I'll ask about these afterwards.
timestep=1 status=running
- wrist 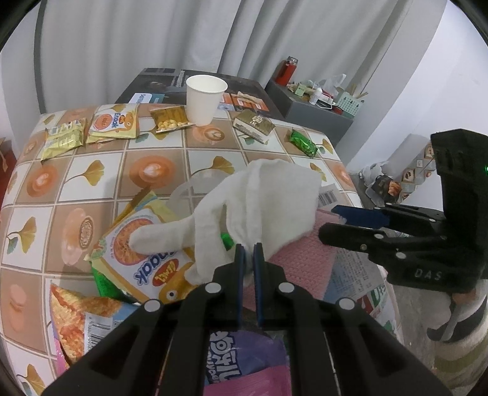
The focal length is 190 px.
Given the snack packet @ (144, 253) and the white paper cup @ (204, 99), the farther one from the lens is the white paper cup.
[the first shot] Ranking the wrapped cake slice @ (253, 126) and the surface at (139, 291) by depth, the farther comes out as the wrapped cake slice @ (253, 126).
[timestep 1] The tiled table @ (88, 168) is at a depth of 0.22 m.
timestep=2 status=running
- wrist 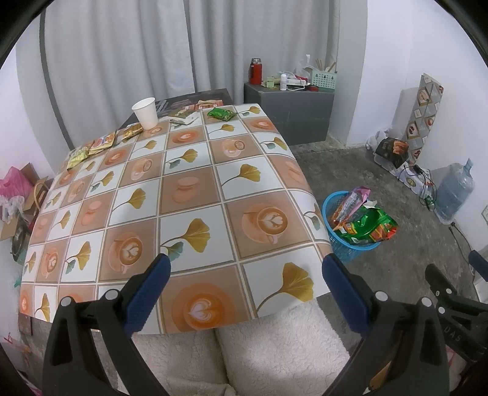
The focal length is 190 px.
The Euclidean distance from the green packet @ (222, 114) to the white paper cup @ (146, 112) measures 0.21 m.
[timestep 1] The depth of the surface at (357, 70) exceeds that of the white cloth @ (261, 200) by 0.91 m.
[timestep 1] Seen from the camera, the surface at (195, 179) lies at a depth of 0.26 m.
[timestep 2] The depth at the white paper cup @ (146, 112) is 0.42 m.
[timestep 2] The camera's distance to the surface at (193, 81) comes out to 0.89 m.
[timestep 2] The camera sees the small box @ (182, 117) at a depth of 0.44 m.
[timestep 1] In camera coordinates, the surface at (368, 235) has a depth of 0.12 m.
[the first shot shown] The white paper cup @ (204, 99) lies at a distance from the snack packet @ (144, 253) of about 0.27 m.
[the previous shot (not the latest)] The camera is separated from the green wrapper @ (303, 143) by 0.39 m.
